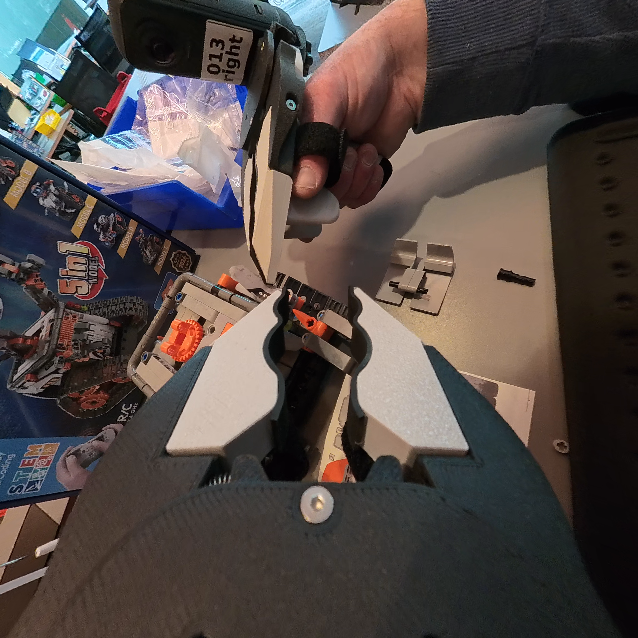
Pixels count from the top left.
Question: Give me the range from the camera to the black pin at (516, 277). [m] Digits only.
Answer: 0.200

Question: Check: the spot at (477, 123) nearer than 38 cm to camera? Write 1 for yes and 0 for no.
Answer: 1

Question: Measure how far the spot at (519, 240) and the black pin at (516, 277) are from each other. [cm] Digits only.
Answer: 3.5

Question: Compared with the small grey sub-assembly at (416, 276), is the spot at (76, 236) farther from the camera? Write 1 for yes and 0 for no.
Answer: 1

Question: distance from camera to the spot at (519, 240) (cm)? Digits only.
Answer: 21.2

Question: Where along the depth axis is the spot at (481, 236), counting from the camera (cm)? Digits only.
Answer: 22.6

